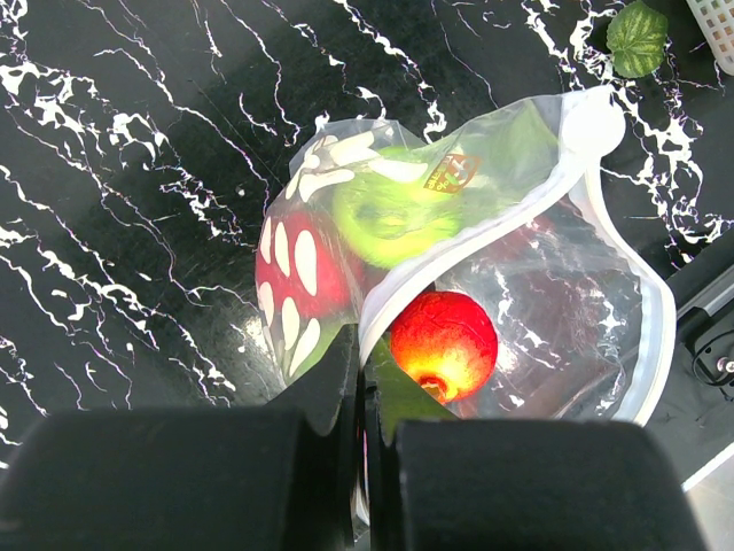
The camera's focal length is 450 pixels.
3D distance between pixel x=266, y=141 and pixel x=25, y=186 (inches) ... 7
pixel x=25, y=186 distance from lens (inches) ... 13
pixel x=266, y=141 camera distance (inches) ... 14
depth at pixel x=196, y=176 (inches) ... 14
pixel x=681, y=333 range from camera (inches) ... 15
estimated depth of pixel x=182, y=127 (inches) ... 13
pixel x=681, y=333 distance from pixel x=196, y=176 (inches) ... 17
